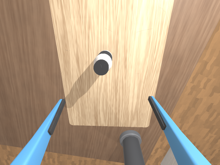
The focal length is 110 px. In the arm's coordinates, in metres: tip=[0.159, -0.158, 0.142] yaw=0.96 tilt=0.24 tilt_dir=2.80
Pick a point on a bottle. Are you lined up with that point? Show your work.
Bottle: pixel (102, 64)
Where the gripper would land: (110, 66)
Gap right in the image ≈ -0.015 m
Gap up in the image ≈ 0.013 m
Image right, in the arm's axes = (cos(yaw), sin(yaw)) = (cos(0.96), sin(0.96)) = (0.574, 0.819)
Image up, in the arm's axes = (-sin(yaw), cos(yaw)) = (-0.819, 0.574)
Move = gap right · image right + gap up · image up = -0.015 · (0.574, 0.819) + 0.013 · (-0.819, 0.574) = (-0.019, -0.005) m
Goal = tip + move = (0.159, -0.158) + (-0.019, -0.005) = (0.140, -0.163) m
Length of the move = √((-0.019)² + (-0.005)²) = 0.01965 m
Lined up (within 0.02 m)? 0.01965 < 0.02, so yes
